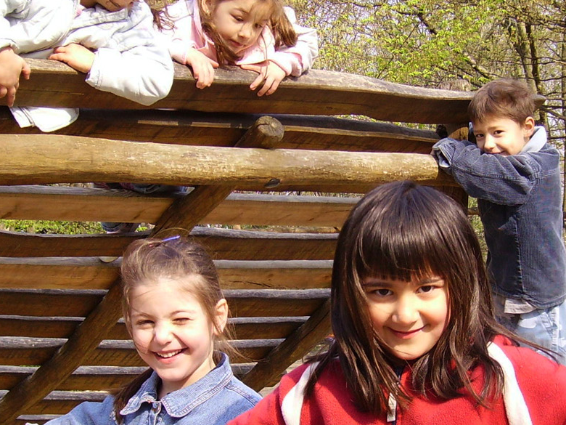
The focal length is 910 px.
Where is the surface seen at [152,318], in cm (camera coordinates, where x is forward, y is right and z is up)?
(229, -33, -27)

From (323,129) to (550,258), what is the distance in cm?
105

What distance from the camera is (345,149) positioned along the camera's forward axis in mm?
3962

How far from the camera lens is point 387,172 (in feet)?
12.0

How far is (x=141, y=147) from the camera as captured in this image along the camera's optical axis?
10.3 feet

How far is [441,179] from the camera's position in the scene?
12.6 ft

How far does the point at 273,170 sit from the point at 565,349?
4.27 ft

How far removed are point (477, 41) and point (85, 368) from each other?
12.1 metres

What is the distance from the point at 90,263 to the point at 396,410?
2.58 meters

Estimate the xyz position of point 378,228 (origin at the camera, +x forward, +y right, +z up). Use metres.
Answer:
(1.66, 0.18, -0.03)

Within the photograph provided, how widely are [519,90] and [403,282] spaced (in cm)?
196

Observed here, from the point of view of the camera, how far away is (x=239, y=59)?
136 inches

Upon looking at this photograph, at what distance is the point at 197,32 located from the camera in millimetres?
3493

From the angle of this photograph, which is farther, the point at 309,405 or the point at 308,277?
the point at 308,277

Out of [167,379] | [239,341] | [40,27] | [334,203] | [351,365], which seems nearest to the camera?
[351,365]

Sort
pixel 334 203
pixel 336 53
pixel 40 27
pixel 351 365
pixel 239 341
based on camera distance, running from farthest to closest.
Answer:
pixel 336 53 → pixel 239 341 → pixel 334 203 → pixel 40 27 → pixel 351 365

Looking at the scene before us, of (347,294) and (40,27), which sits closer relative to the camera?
(347,294)

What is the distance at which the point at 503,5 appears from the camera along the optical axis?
14.6 m

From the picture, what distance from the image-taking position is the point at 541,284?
3.31 meters

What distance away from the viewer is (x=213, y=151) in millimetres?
3281

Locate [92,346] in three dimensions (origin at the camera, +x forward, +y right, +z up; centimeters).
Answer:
(445, -93, -65)

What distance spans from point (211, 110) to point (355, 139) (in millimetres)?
749
